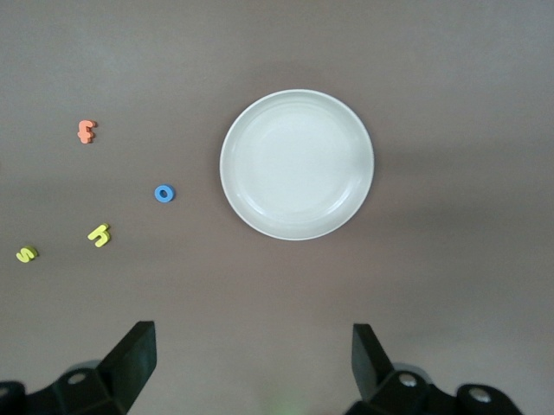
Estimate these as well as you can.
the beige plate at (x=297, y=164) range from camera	450 millimeters
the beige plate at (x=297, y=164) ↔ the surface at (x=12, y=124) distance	382 millimeters
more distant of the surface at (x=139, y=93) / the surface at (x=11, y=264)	The surface at (x=11, y=264)
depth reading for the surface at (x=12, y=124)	440 millimeters
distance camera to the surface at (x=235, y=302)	524 millimeters
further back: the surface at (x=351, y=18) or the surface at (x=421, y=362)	The surface at (x=421, y=362)
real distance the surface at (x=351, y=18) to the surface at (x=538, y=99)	263 millimeters
